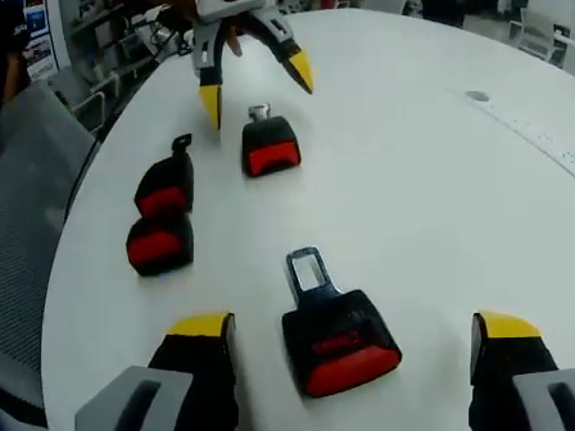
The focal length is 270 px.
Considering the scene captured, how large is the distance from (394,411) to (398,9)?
6.007 ft

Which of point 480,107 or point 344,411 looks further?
point 480,107

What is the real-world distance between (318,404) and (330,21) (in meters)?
1.307

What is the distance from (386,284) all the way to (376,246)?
0.094ft

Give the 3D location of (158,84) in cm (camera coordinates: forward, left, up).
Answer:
(65.5, 39.0, 36.0)

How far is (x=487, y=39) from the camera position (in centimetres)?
62.3

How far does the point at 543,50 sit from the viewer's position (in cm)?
148.6

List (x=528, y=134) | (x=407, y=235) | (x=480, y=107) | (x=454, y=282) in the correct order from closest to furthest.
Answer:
(x=454, y=282), (x=407, y=235), (x=528, y=134), (x=480, y=107)

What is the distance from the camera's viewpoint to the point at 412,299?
0.140 metres

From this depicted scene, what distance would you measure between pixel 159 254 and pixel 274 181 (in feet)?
0.381

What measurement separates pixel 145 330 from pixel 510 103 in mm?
506

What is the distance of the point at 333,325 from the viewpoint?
0.115 m

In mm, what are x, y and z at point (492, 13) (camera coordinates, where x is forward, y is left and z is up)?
(2981, -3684, 3943)

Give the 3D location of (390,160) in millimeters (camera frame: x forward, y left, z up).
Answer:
(229, -92, 49)

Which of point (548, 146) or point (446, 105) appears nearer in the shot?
point (548, 146)

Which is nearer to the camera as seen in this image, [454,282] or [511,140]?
[454,282]

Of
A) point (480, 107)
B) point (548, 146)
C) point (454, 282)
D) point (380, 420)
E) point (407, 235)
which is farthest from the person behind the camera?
point (480, 107)

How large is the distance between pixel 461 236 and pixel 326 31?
0.885 metres

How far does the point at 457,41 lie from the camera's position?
0.570 meters

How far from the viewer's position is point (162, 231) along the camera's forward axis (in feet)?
0.592

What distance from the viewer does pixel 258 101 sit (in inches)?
14.82

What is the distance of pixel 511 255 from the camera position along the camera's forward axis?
5.37 inches

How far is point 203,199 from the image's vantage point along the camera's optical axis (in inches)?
9.53
